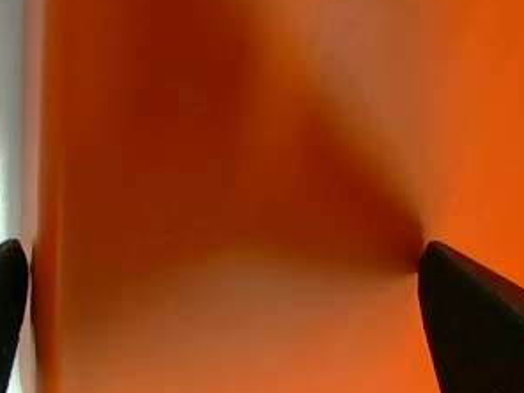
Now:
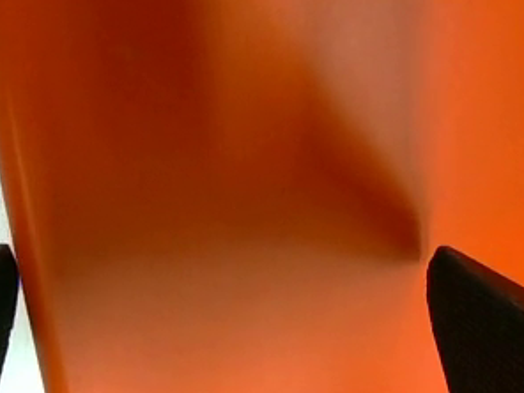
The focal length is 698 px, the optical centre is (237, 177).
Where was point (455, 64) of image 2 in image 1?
[483, 182]
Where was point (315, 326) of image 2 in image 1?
out of view
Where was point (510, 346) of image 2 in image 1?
on the gripper
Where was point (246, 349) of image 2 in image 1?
out of view
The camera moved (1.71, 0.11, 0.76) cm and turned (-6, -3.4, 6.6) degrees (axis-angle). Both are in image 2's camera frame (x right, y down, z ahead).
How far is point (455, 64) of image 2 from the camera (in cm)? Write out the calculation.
Same point in image 1: (483, 182)
Lens distortion: small
With the camera's turn undone = (483, 182) rotated by (6, 3.4, -6.6) degrees = (527, 76)
Shift in x = 527 - 455 = 72 px
Pixels from centre = 527 - 237 = 290 px
Depth = (focal length * move right - pixels from centre * move ahead) / shift = (698 * 1.71 - 290 * 0.76) / 72 = (1193.58 - 220.4) / 72 = 973.18 / 72 = 13.5 cm
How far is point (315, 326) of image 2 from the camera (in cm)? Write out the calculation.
Same point in image 1: out of view, so can't triangulate
Depth ≈ 15.4 cm
